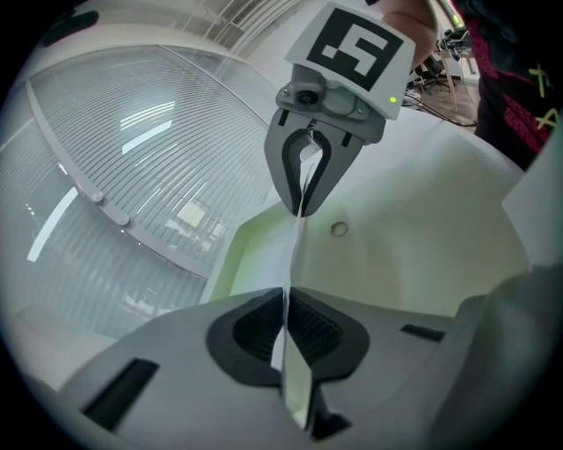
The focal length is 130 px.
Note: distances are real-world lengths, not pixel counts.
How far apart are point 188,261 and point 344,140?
35.6cm

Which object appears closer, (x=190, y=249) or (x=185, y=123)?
(x=190, y=249)

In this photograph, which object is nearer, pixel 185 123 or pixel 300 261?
pixel 300 261

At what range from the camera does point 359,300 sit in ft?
0.338

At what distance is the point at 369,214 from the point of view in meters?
0.149

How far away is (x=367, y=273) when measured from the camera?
0.114 metres

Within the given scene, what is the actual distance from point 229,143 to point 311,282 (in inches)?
23.82

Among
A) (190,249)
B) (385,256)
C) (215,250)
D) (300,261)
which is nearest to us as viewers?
(385,256)

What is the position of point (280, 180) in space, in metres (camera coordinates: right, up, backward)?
(-0.004, 0.045, -0.133)

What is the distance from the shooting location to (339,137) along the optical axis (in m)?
0.102

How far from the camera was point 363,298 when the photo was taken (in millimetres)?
101

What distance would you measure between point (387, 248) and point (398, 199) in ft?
0.215

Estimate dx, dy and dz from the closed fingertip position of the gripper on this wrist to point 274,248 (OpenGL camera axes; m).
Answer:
(-0.023, 0.011, -0.118)

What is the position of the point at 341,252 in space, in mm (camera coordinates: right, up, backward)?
(69, -35, -149)

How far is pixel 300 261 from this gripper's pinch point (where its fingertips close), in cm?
7.5

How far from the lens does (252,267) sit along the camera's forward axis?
23.8 cm

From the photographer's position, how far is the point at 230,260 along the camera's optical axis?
0.823 feet

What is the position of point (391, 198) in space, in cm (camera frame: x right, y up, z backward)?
(13.3, 3.2, -13.7)

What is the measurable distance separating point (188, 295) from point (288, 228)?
27.2 cm

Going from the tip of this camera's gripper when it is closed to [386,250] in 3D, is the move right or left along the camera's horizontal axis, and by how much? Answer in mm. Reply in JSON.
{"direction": "right", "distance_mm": 96}

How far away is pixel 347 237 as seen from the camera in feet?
0.508

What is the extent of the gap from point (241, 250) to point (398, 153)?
1.133ft

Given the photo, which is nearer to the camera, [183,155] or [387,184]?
[387,184]

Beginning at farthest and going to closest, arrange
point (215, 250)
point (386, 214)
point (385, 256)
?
point (215, 250)
point (386, 214)
point (385, 256)

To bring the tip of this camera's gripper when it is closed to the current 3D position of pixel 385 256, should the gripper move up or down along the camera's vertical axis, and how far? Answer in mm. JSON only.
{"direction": "up", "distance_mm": 21}

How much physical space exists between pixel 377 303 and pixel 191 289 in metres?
0.346

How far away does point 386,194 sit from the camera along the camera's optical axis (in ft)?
0.474
